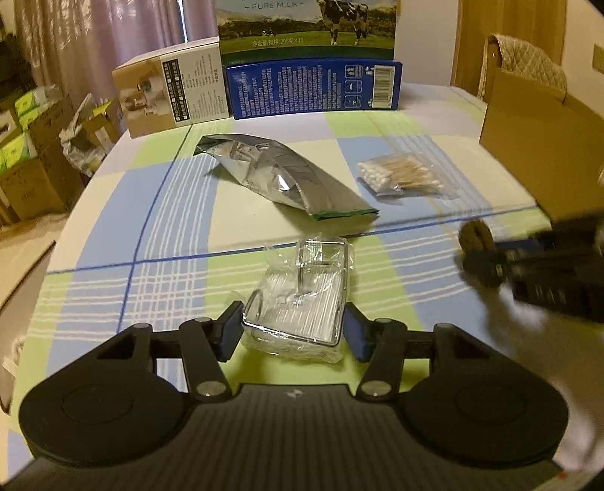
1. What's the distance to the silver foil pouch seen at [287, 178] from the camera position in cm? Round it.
21
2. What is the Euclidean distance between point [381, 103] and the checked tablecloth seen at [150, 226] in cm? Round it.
40
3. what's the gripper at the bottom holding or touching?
a clear plastic-wrapped package
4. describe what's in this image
A black two-finger gripper is at a clear plastic-wrapped item on a checked tablecloth, with a shiny pouch, a small clear packet and several boxes behind it, and another dark gripper at the right.
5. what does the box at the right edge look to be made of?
brown cardboard
